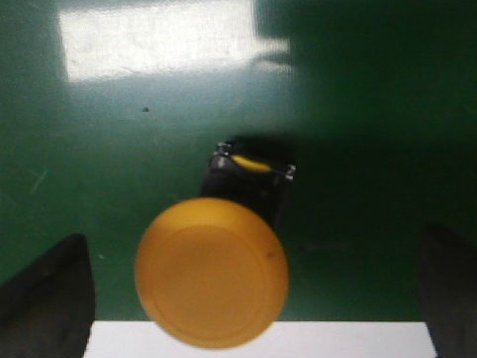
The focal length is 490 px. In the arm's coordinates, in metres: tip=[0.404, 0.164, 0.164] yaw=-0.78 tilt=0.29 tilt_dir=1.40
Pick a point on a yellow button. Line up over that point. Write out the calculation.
Yellow button: pixel (212, 269)
Where the gripper would land: (267, 256)
Offset right in the picture ≈ -0.014 m
Offset up in the picture ≈ -0.004 m
Picture right, in the arm's axes = (cos(yaw), sin(yaw)) = (cos(-0.78), sin(-0.78)) = (0.711, -0.703)
Picture up, in the arm's axes = (-sin(yaw), cos(yaw)) = (0.703, 0.711)
Move = offset right × picture right + offset up × picture up = -0.014 × (0.711, -0.703) + (-0.004) × (0.703, 0.711) = (-0.013, 0.007) m
Target = tip + move = (0.404, 0.164) + (-0.013, 0.007) = (0.391, 0.171) m
Distance to move = √((-0.013)² + 0.007²) = 0.015 m
Already lined up (within 0.02 m)? 0.015 < 0.02, so yes
